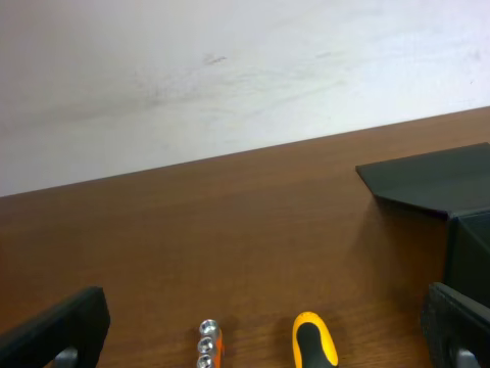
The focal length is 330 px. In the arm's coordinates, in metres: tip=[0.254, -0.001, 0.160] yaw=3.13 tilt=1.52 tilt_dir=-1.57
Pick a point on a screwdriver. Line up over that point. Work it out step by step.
Screwdriver: at (313, 349)
Spot straight below the gripper: below the picture
Offset right in the picture ≈ 0.011 m
Offset up in the picture ≈ 0.079 m
Picture right, in the arm's axes = (cos(yaw), sin(yaw)) = (cos(3.13), sin(3.13)) = (-1.000, 0.012)
Picture up, in the arm's axes = (-sin(yaw), cos(yaw)) = (-0.012, -1.000)
Move = offset right * picture right + offset up * picture up = 0.011 * (-1.000, 0.012) + 0.079 * (-0.012, -1.000) = (-0.012, -0.079) m
New position = tip + move = (0.254, -0.001) + (-0.012, -0.079) = (0.242, -0.080) m
Length of the move = sqrt((-0.012)^2 + (-0.079)^2) = 0.080 m
Lined up before the move (within 0.02 m)? 0.080 >= 0.02, so no
